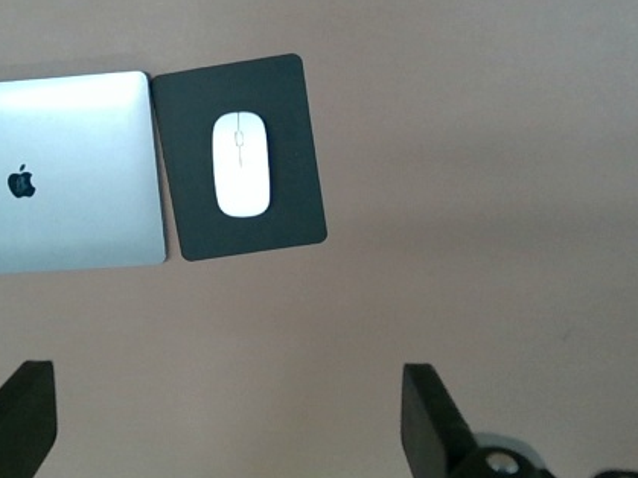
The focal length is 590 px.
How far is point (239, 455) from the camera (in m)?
0.696
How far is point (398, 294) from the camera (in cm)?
66.3
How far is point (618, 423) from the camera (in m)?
0.679
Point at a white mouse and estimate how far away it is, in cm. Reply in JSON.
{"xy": [241, 166], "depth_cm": 62.5}
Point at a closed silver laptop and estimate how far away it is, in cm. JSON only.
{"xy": [15, 172], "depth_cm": 64.5}
